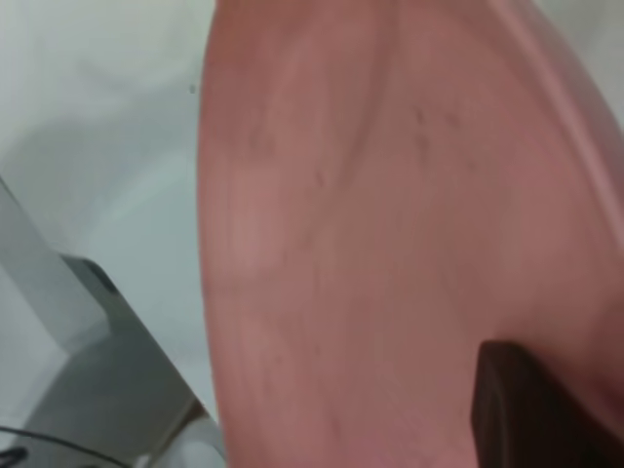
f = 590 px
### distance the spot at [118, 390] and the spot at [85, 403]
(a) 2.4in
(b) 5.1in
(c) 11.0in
(a)

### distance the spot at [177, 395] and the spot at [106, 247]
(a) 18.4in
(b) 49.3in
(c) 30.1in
(c)

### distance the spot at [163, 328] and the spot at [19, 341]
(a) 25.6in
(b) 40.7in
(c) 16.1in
(a)

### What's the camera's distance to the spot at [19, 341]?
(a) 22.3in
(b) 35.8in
(b)

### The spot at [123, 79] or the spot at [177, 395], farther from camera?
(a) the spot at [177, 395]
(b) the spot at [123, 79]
(a)

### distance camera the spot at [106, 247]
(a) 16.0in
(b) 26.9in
(a)

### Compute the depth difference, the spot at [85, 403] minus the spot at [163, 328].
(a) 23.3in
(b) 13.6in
(a)

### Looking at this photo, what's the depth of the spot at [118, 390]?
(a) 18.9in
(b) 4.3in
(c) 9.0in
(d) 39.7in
(d)

